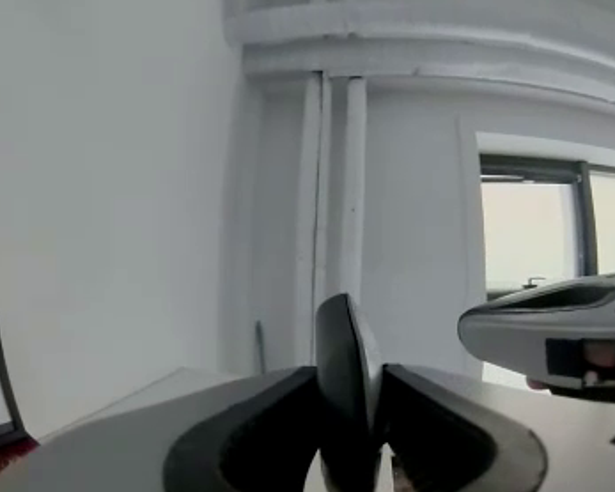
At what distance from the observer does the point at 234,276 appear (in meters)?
1.143

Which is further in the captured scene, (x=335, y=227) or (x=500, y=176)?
(x=500, y=176)

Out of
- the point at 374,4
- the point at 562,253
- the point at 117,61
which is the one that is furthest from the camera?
the point at 562,253

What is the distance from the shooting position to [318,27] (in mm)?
842

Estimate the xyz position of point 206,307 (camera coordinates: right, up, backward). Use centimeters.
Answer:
(-36.2, -21.9, -93.5)

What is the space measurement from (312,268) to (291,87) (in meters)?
0.974

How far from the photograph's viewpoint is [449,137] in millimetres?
1167

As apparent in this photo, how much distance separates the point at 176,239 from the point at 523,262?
1795 mm

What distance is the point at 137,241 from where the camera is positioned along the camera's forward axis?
0.630 meters

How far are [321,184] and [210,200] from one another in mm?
446

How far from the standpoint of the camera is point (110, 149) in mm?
526

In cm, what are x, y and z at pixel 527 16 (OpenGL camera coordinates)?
(86.0, 93.7, -63.8)

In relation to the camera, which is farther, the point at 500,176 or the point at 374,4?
the point at 500,176

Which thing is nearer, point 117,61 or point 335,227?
point 117,61

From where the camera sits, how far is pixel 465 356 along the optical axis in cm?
109.4

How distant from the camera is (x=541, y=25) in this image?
2.056ft

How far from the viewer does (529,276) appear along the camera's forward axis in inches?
51.45

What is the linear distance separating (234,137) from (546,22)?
1.443m

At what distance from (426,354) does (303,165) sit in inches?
40.89

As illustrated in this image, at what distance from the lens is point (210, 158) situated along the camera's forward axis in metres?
0.927

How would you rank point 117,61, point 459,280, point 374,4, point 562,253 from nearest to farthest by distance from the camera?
point 117,61 < point 374,4 < point 459,280 < point 562,253

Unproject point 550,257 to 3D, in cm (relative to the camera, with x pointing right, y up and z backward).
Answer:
(151.6, -9.3, -127.9)

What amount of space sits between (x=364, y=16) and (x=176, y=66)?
0.679m
